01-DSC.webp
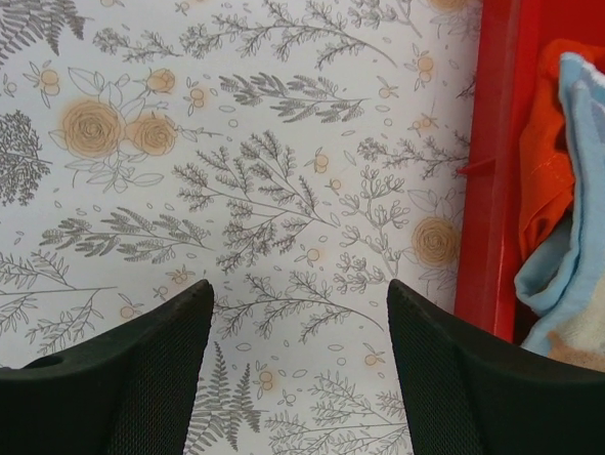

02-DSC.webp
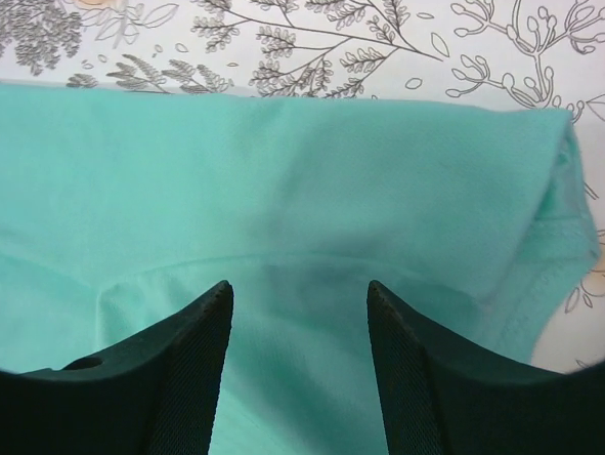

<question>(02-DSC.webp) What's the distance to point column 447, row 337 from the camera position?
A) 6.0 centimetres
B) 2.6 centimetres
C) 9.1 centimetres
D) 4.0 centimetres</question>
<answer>C)</answer>
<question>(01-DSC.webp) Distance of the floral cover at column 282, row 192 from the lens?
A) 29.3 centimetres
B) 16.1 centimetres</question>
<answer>A)</answer>
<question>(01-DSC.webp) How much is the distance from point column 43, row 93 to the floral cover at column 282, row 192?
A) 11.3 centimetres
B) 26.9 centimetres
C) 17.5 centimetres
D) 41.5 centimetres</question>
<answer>C)</answer>
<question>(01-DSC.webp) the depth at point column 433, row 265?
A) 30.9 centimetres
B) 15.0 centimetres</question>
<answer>A)</answer>
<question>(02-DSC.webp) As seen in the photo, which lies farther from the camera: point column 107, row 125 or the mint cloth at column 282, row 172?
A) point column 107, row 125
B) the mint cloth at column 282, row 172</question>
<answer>A)</answer>
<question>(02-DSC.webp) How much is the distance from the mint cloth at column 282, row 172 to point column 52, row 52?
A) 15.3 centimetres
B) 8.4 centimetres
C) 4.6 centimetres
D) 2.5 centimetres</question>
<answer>A)</answer>
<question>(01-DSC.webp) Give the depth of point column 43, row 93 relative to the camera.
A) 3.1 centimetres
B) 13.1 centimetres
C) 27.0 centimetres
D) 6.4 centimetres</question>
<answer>C)</answer>
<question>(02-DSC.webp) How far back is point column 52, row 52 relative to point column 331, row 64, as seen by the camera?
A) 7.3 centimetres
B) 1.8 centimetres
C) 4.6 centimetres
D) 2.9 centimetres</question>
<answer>C)</answer>
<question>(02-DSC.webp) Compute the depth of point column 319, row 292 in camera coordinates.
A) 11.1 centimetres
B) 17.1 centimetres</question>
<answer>B)</answer>
